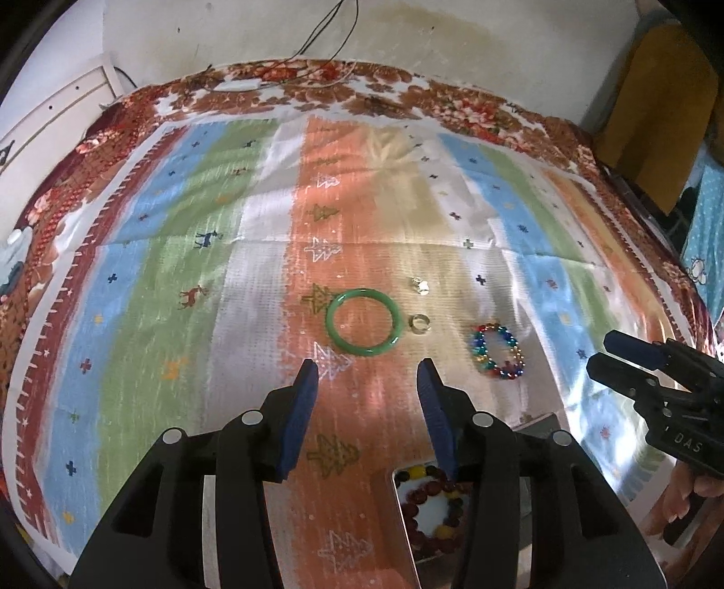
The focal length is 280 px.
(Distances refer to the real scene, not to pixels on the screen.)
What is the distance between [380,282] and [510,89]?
1089 millimetres

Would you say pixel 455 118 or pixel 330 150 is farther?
pixel 455 118

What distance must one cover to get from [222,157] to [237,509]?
51.1cm

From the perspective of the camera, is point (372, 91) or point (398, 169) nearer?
point (398, 169)

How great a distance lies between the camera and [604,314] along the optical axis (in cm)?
34.7

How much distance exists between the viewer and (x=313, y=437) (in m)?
0.20

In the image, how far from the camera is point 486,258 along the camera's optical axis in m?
0.35

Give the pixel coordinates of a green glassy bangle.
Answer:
[364,323]

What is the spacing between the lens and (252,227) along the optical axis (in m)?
0.31

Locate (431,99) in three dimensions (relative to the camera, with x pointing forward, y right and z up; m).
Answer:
(0.685, 0.200, 0.618)

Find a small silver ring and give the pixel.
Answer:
(419, 323)

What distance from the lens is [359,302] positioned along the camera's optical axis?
0.924ft

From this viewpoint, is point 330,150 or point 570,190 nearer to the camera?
point 330,150

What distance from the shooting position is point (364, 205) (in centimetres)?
36.9

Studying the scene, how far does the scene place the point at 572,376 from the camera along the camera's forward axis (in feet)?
0.88

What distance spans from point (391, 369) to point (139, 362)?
0.801ft

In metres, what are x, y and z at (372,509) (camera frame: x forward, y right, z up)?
(0.171, 0.004, -0.162)

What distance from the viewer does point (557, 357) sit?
11.08 inches

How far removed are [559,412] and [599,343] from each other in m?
0.17
